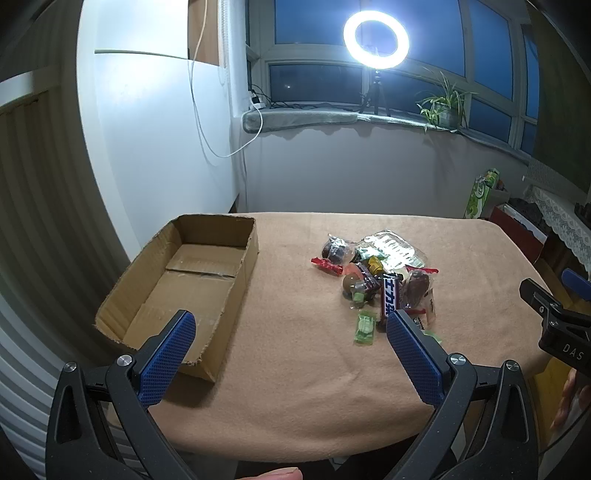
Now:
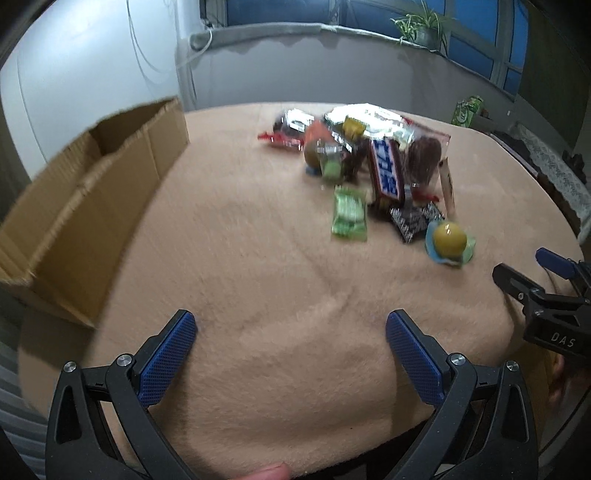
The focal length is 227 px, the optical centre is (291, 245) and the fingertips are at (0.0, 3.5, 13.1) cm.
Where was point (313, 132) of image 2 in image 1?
[349, 269]
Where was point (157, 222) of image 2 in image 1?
[252, 322]
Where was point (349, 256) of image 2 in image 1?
[361, 353]
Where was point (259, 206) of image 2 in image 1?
[315, 320]
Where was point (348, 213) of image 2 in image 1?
[364, 328]
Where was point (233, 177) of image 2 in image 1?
[297, 294]
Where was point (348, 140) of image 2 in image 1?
[371, 275]
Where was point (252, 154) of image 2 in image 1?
[307, 274]
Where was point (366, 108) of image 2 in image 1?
[387, 239]
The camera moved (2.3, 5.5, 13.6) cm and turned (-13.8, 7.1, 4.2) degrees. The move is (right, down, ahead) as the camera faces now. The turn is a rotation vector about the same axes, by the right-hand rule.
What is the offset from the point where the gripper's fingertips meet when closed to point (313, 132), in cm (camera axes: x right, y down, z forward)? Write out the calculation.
Match in image 1: (349, 269)
Lens distortion: too large to triangulate
Depth ≈ 18.9 cm
Right of the camera ≈ 2.0 cm
Down from the camera ≈ -10.3 cm
From the fingertips = (right, down, depth) − fingertips = (2.0, -10.3, 18.9) − (0.0, 3.5, 13.1) = (2.0, -13.8, 5.8) cm
Between the fingers? no
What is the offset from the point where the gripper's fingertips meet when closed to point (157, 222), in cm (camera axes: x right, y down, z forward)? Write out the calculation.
Match in image 1: (252, 322)
Lens distortion: too large to triangulate
Depth ≈ 15.7 cm
Right of the camera ≈ -10.6 cm
Down from the camera ≈ -1.8 cm
From the fingertips = (right, down, depth) − fingertips = (-10.6, -1.8, 15.7) − (0.0, 3.5, 13.1) = (-10.6, -5.3, 2.6) cm
Between the fingers? no
